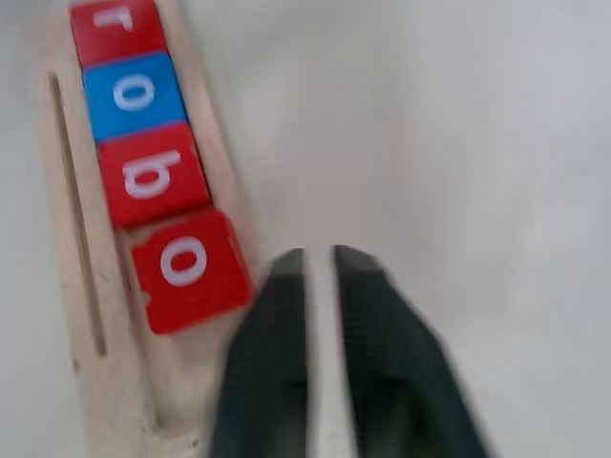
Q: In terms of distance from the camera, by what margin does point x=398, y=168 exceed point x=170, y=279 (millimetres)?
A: roughly 25 millimetres
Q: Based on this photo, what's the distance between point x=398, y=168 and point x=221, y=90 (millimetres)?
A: roughly 74 millimetres
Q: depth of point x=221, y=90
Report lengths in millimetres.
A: roughly 145 millimetres
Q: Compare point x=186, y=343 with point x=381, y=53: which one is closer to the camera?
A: point x=186, y=343
